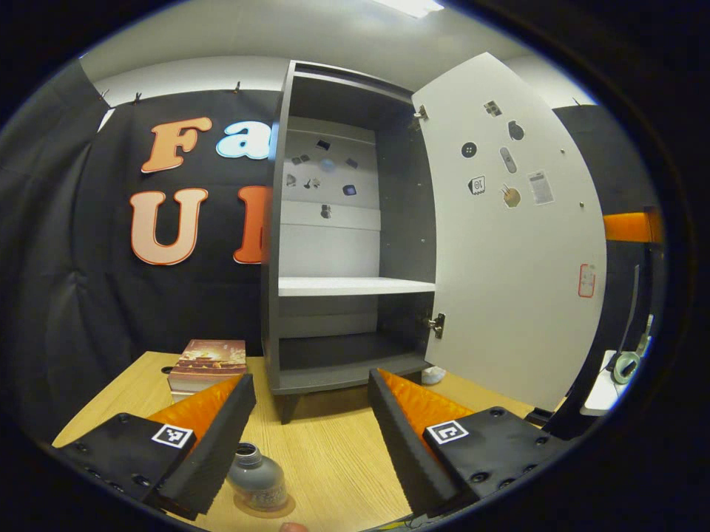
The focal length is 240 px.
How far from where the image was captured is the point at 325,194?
0.675 m

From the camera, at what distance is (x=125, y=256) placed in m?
0.531

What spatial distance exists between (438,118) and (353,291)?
500 millimetres

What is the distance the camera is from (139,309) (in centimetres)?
55.6

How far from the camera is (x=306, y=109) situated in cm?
58.1

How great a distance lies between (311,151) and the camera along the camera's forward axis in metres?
0.661

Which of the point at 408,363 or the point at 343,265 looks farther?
the point at 343,265

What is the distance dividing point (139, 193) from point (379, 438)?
1.081 m

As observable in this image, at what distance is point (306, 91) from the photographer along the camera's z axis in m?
0.462

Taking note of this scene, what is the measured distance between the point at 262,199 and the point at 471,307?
695 millimetres

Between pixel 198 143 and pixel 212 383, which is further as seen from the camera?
pixel 198 143

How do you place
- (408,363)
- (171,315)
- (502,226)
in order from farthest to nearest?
1. (171,315)
2. (408,363)
3. (502,226)

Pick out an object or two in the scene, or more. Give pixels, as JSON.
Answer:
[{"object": "bottle", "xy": [255, 480]}]

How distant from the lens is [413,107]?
512 millimetres

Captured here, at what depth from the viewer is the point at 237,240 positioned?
0.696m

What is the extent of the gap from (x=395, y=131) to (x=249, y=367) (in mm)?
960

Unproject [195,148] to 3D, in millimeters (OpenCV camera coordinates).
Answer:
(-563, -516, 629)

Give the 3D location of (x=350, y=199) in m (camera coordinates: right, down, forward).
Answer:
(-0.007, -0.232, 0.708)
